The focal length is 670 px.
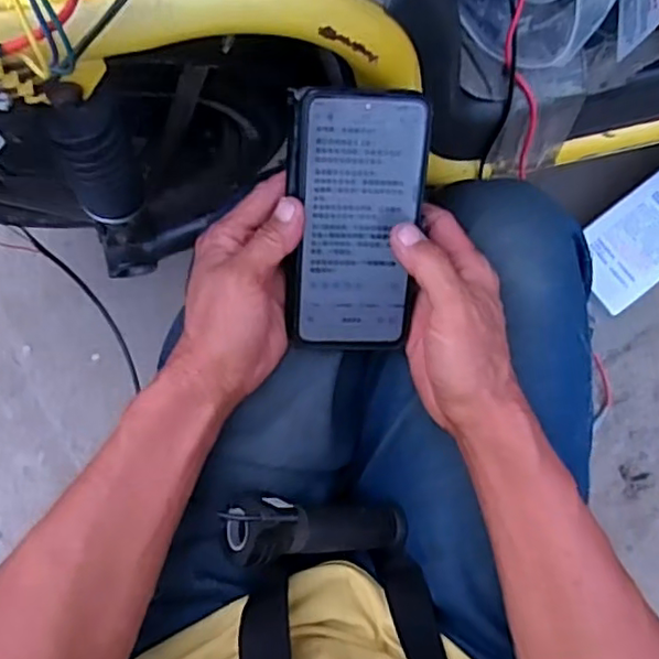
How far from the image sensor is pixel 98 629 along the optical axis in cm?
35.0

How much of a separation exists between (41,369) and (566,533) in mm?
721

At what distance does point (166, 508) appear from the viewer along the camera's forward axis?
38.5 cm

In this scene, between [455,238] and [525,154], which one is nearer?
[455,238]

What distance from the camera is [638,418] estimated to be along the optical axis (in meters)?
0.84

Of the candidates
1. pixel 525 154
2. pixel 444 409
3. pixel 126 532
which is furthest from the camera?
pixel 525 154

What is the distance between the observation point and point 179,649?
0.43 m

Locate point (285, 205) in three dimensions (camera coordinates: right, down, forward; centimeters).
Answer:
(-2.6, -7.5, 40.4)

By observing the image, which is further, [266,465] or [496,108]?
[496,108]

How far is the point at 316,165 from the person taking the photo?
1.309 ft

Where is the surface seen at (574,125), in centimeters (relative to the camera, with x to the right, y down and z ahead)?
(20.3, -16.9, 55.5)

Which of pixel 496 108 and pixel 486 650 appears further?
pixel 496 108

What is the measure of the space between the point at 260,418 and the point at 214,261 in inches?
4.54

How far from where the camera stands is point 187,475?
0.40 metres

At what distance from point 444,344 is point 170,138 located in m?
0.32

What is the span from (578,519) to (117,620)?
26.0cm

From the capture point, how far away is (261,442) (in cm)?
45.0

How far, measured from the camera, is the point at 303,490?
476 mm

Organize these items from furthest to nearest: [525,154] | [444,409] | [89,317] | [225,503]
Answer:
[89,317], [525,154], [225,503], [444,409]

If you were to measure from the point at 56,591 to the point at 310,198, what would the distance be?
10.21 inches

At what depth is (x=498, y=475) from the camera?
0.39 meters

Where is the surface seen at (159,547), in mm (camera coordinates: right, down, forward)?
(-99, 127, 385)

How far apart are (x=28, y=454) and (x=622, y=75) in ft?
2.62
